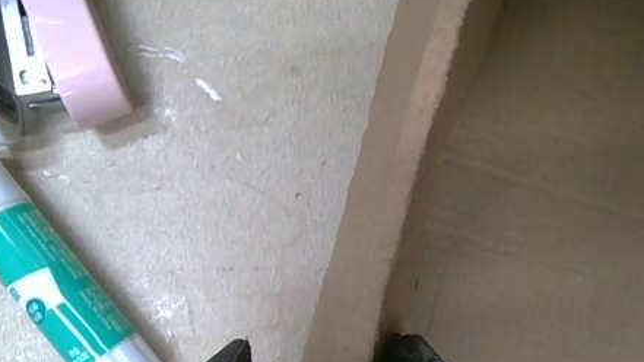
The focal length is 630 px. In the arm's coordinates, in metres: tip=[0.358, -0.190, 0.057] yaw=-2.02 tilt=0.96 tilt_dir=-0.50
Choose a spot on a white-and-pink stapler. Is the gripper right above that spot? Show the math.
White-and-pink stapler: pixel (25, 12)
Going straight down, the gripper lands at: (328, 344)
Offset right in the image ~ -0.084 m
Offset up in the image ~ 0.089 m
Image right, in the arm's axes = (cos(yaw), sin(yaw)) = (cos(-2.02), sin(-2.02)) = (-0.434, -0.901)
Image up, in the arm's axes = (-sin(yaw), cos(yaw)) = (0.901, -0.434)
Move = offset right * image right + offset up * image up = -0.084 * (-0.434, -0.901) + 0.089 * (0.901, -0.434) = (0.117, 0.037) m
New position = tip + move = (0.358, -0.190) + (0.117, 0.037) = (0.475, -0.153) m
Length of the move = sqrt(0.117**2 + 0.037**2) = 0.123 m
Lined up (within 0.02 m)? 0.123 >= 0.02, so no
